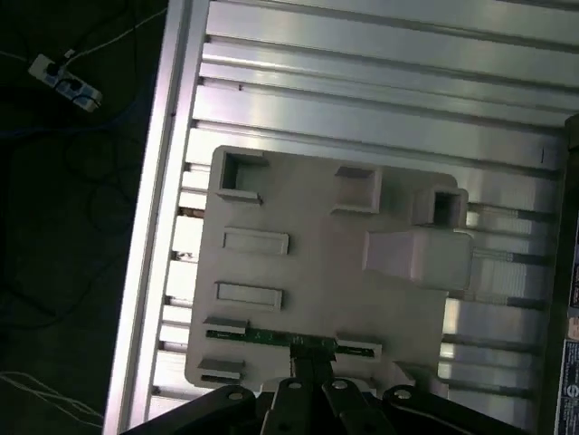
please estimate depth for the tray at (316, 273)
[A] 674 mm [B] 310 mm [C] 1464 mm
B
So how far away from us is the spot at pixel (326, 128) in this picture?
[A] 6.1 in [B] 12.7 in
B
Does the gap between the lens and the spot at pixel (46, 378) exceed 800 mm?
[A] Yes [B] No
A
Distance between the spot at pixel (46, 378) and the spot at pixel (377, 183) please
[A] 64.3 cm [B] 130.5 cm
B
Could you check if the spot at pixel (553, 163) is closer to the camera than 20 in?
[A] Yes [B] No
A
